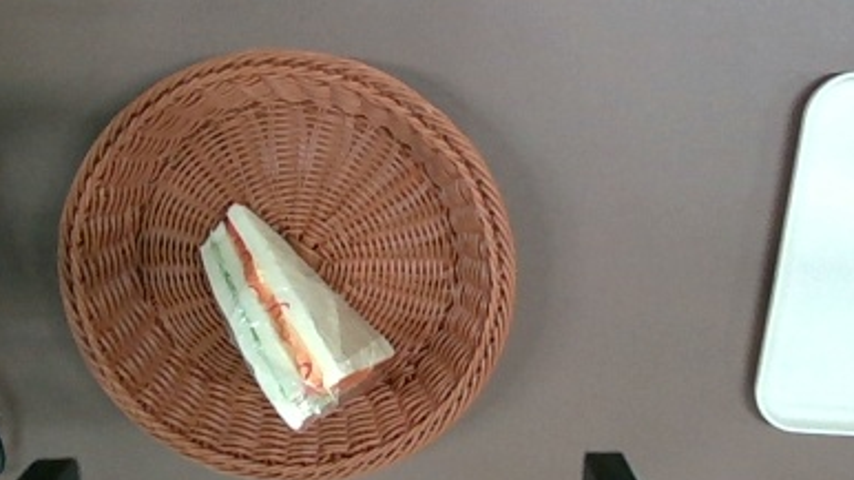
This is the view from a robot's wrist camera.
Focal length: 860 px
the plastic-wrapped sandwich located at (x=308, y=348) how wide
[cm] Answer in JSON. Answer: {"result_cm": 6.6}
